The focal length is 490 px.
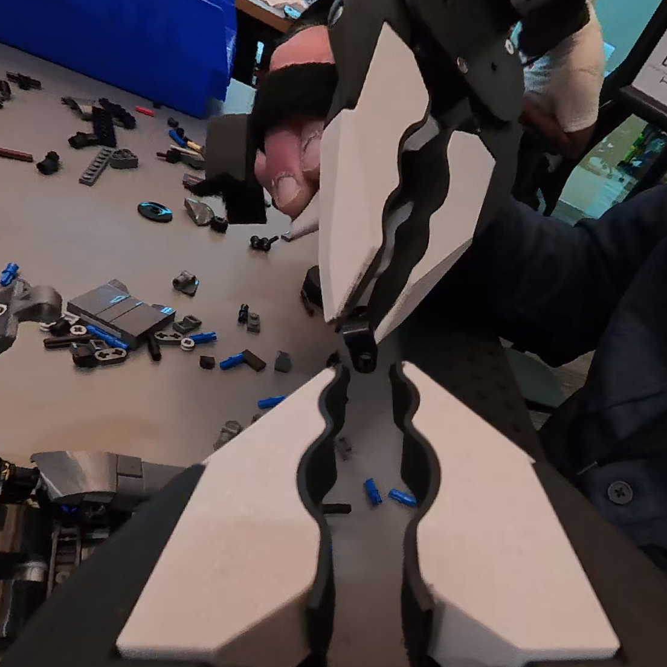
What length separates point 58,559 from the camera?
149 millimetres

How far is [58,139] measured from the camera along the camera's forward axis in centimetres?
43.6

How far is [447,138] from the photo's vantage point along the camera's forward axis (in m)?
0.190

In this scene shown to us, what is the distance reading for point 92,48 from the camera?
1.782 feet

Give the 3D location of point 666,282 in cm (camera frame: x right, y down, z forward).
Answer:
(22.0, -3.0, 31.3)

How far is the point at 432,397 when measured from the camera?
11.2 cm

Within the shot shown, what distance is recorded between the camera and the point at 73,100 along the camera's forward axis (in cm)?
48.3

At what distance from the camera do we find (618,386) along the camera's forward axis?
313 millimetres

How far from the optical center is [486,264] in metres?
0.374

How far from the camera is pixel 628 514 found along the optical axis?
259mm
